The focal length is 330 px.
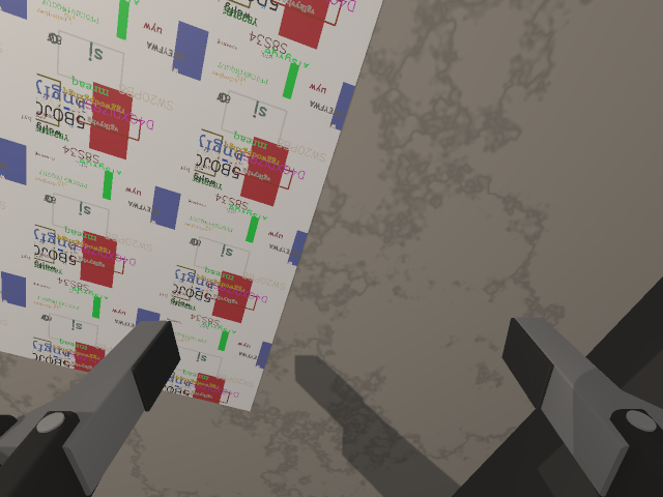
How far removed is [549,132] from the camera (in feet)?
0.42

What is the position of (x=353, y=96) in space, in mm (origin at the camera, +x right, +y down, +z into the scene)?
(8, -57, 124)

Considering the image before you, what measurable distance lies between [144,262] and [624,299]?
22.1cm

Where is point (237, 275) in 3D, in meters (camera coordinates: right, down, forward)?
(-0.042, 0.012, 0.150)

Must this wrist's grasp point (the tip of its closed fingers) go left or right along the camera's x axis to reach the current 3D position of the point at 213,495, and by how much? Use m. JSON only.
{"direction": "left", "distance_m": 0.075}

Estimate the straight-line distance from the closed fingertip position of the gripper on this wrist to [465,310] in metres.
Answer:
0.08

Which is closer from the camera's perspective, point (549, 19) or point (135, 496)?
point (549, 19)

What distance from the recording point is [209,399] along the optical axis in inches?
6.94

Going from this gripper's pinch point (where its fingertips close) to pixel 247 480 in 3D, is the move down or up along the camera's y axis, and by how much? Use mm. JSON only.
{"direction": "down", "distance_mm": 109}

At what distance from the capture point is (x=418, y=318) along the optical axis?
159mm

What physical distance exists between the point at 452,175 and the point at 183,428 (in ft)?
0.62

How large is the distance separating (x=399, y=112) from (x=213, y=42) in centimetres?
7.1

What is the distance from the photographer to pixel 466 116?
0.416 ft

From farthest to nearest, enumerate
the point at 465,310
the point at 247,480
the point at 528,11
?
the point at 247,480
the point at 465,310
the point at 528,11

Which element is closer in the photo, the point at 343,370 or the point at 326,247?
the point at 326,247

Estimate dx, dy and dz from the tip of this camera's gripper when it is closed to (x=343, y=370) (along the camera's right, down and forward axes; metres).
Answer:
(0.003, 0.032, 0.061)

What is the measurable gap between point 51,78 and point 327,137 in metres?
0.10

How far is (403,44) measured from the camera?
118mm

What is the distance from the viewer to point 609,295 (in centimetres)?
15.5

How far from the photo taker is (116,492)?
20.3 centimetres

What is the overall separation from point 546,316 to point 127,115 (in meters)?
0.20

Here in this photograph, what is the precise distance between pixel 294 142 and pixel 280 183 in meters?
0.02

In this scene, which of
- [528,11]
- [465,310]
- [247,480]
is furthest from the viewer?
[247,480]

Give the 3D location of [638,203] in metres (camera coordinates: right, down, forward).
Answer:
(0.128, -0.019, 0.139)

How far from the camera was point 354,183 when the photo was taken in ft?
0.45

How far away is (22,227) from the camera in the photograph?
0.14 meters
